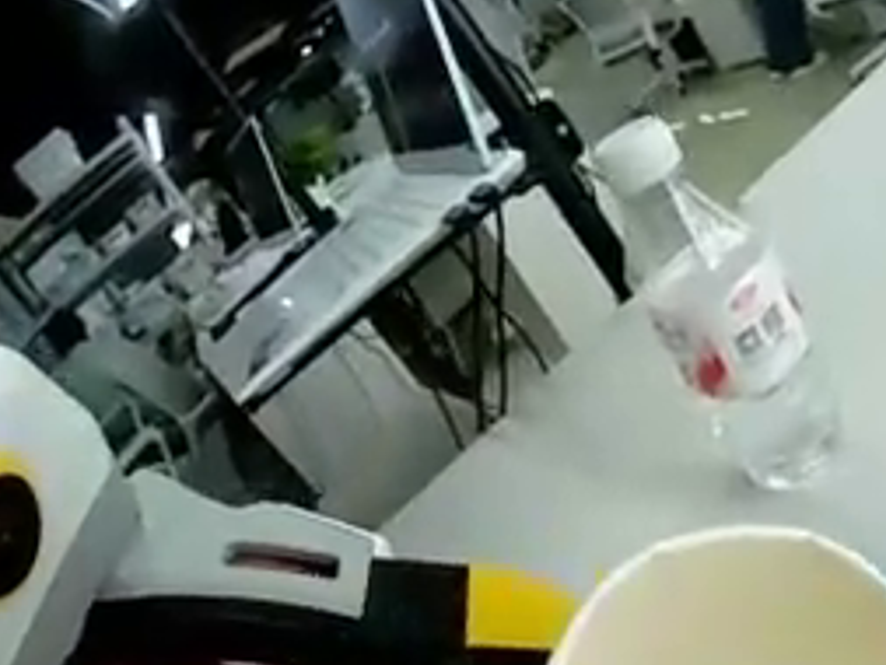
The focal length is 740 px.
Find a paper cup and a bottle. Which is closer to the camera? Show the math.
Paper cup: at (775, 635), depth ≈ 11.0 cm
Bottle: at (712, 285), depth ≈ 27.3 cm
Depths: 11.0 < 27.3
Closer to the camera: paper cup
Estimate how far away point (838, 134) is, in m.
0.610
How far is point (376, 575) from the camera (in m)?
0.154
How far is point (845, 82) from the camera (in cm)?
291.8
